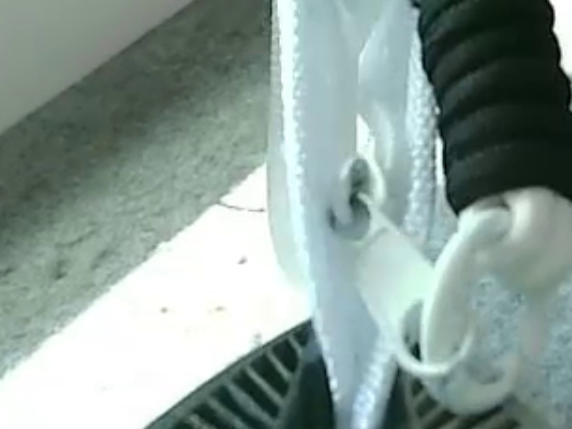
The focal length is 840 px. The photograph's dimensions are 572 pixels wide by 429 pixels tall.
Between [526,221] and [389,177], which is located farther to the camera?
[389,177]

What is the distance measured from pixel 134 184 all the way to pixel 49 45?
0.425ft

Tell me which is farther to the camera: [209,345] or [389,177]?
[209,345]

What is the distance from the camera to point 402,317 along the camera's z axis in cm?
10.8

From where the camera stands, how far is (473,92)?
0.307ft

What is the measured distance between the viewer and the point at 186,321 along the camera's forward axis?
36.2 cm

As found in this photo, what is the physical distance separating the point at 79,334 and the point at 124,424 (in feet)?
0.190

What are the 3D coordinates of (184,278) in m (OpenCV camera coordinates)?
(-0.044, 0.028, 0.381)

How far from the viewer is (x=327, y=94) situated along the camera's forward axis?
124 millimetres

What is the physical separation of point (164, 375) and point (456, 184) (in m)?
0.270

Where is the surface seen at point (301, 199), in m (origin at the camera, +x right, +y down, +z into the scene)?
(0.002, -0.002, 0.121)

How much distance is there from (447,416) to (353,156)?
40mm

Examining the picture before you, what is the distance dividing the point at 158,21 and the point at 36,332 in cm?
23.9

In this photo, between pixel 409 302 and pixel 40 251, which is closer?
pixel 409 302

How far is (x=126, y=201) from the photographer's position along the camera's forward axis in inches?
17.01

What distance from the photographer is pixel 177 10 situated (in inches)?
21.80

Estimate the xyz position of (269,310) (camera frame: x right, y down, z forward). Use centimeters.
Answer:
(-0.7, 3.9, 35.1)

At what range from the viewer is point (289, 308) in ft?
1.138

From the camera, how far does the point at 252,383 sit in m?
0.117

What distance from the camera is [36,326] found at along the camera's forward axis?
1.286 ft

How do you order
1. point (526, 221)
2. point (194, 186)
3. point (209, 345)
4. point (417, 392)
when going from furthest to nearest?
point (194, 186)
point (209, 345)
point (417, 392)
point (526, 221)

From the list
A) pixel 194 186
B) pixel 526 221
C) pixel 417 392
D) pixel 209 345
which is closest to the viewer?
pixel 526 221
